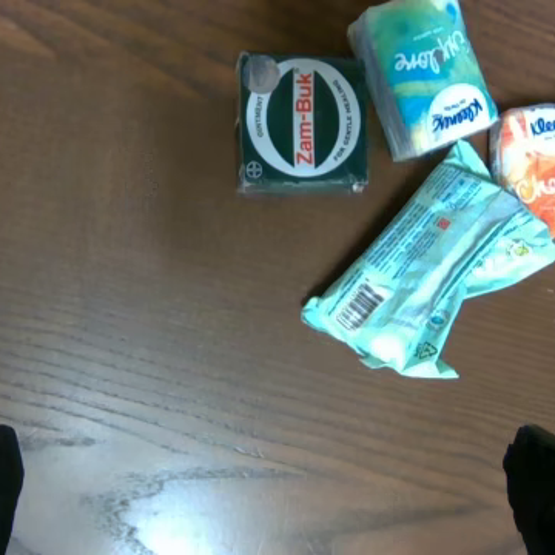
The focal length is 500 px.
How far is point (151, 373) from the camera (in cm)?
25.6
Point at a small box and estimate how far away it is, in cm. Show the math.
Location: (304, 91)
Edge pixels: (302, 56), (302, 191)
Apparent size = 191 − 56 = 135 px
True size ≈ 6.4 cm
Depth = focal length × true size / apparent size = 500 × 6.4 / 135 = 23.7 cm
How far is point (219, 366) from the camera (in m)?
0.261
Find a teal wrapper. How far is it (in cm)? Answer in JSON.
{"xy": [464, 244], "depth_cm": 24.1}
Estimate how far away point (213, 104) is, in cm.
25.7
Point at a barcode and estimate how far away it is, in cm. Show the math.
Location: (369, 299)
Edge pixels: (342, 325), (374, 290)
Apparent size = √((374 − 342)² + (325 − 290)²) = 47 px
True size ≈ 2.3 cm
Depth = focal length × true size / apparent size = 500 × 2.3 / 47 = 24.5 cm
